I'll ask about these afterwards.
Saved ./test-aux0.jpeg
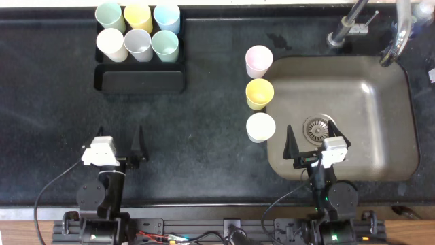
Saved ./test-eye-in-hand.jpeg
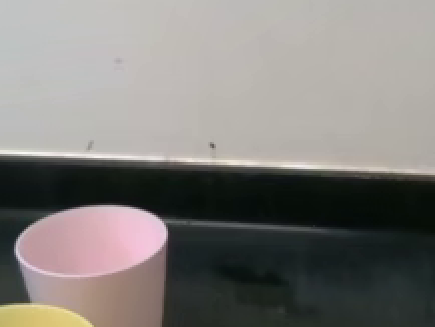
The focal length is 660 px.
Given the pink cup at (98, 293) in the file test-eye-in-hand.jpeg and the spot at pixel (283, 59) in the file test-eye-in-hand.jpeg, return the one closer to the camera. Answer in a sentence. Pretty sure it's the pink cup at (98, 293) in the file test-eye-in-hand.jpeg.
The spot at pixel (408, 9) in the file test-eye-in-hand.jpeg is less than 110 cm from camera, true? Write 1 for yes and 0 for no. 1
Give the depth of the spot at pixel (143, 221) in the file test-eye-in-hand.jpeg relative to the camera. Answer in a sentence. The spot at pixel (143, 221) in the file test-eye-in-hand.jpeg sits about 35.4 cm away.
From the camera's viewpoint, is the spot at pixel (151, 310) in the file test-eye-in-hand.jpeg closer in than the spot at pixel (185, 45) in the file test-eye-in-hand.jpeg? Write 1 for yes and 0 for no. 1
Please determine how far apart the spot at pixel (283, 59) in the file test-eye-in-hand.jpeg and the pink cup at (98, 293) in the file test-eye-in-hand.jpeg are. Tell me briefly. About 25.3 cm, straight-line.
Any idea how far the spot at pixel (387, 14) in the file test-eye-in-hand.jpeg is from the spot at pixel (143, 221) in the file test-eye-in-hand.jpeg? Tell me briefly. Approximately 23.7 cm.
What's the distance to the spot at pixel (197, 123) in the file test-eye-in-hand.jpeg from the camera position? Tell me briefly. 51.9 cm, roughly.
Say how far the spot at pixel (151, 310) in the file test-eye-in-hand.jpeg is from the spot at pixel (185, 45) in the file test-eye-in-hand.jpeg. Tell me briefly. About 23.3 cm.
